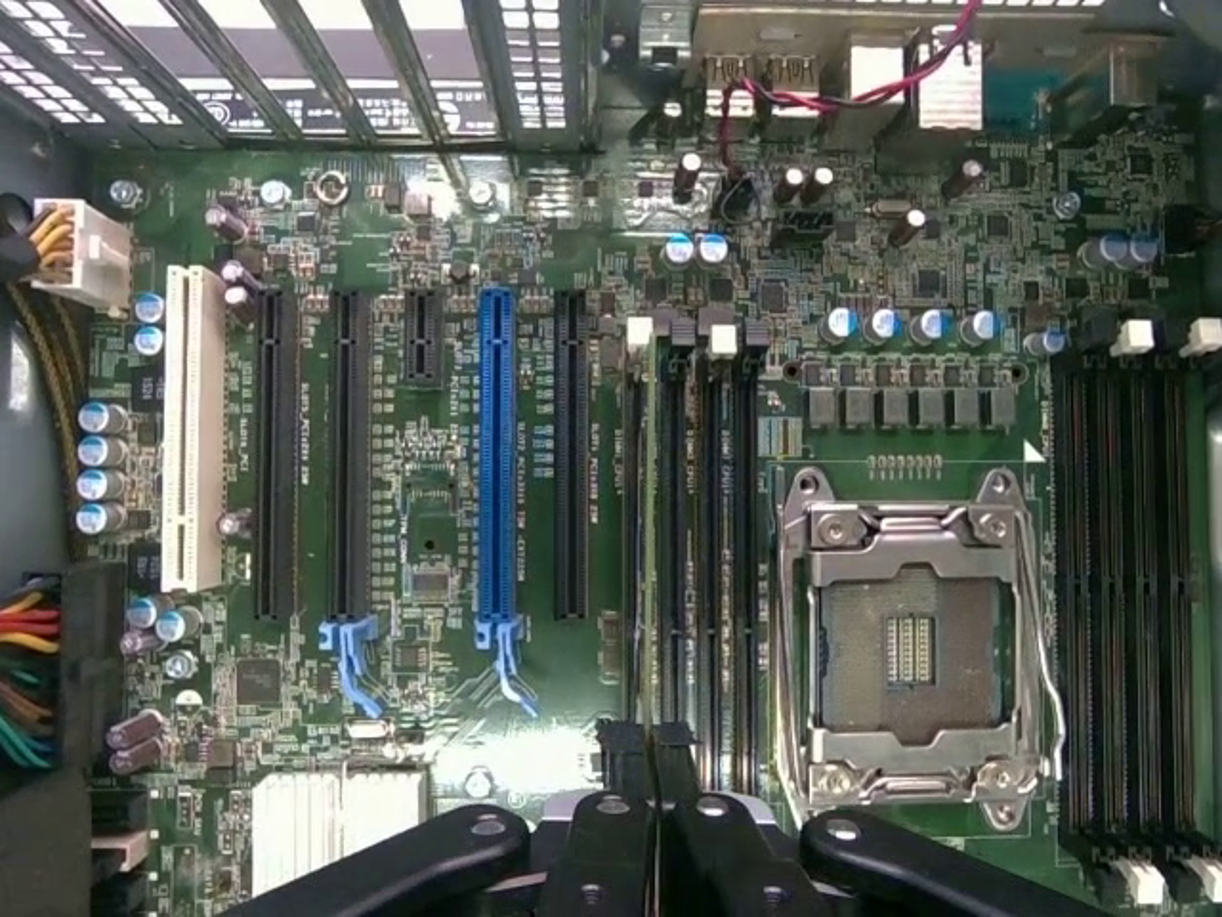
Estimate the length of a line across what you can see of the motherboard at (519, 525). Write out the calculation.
Physical size ≈ 31.6 cm
Endpoints: (91, 541), (1202, 502)
Size in the image = √((1202 − 91)² + (541 − 502)²) = 1112 px
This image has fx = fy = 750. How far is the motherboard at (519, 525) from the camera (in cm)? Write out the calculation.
Distance from the camera = focal length × physical size ÷ size in the image = 750 × 31.6 ÷ 1112 = 21.3 cm
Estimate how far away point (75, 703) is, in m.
0.185
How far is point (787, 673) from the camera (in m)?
0.210
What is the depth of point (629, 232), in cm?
21.5
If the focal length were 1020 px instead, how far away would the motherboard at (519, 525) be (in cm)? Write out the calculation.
Distance from the camera = focal length × physical size ÷ size in the image = 1020 × 31.6 ÷ 1112 = 29.0 cm
